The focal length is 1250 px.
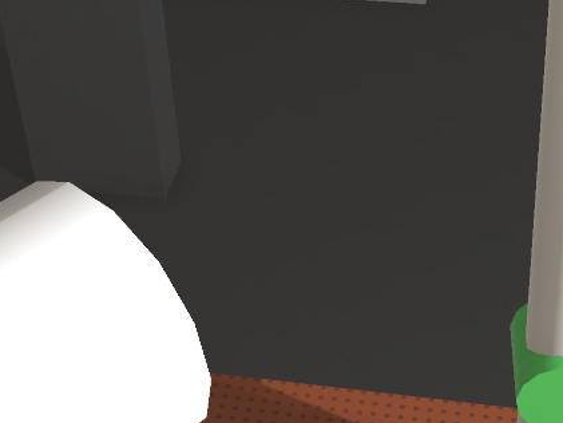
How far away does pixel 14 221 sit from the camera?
33.4cm

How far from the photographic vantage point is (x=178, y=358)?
33.3 cm

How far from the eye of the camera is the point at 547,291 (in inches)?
26.31

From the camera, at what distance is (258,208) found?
214.4 centimetres

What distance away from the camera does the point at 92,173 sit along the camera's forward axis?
2162 millimetres

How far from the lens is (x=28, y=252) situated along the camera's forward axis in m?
0.324

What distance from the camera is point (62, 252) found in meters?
0.325

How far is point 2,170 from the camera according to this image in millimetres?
2257
